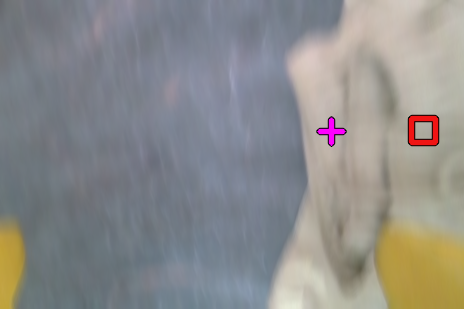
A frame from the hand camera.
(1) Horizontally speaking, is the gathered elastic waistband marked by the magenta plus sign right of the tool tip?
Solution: yes
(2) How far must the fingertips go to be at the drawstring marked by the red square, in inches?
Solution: The gap between the jaw tips and the drawstring marked by the red square is about 6.4 inches.
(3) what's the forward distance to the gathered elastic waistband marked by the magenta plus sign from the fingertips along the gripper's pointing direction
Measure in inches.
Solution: The axial distance from the jaws to the gathered elastic waistband marked by the magenta plus sign is 5.1 inches.
